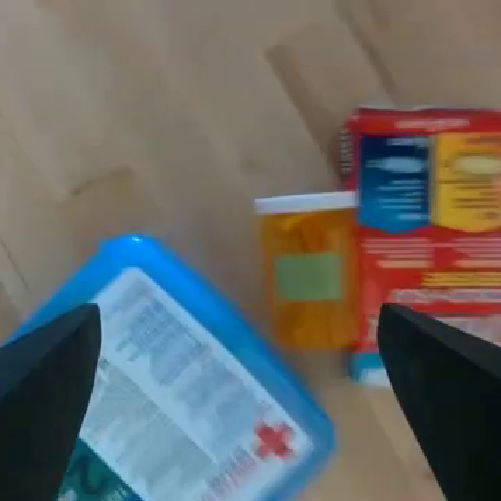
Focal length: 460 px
**Horizontally in the photo, is the path from the flat blue pack at (170,379) to the red carton at (434,232) to the right or to the left?
A. left B. right**
B

**Approaching the flat blue pack at (170,379): gripper up or down in frame?
A. down B. up**
A

**On screen, must the flat blue pack at (170,379) move down or up to reach the red carton at (434,232)?
A. down B. up**
B

**Does 23 centimetres of forward motion undershoot the red carton at (434,232), in terms of where the gripper's fingertips end up?
A. Yes B. No**
B

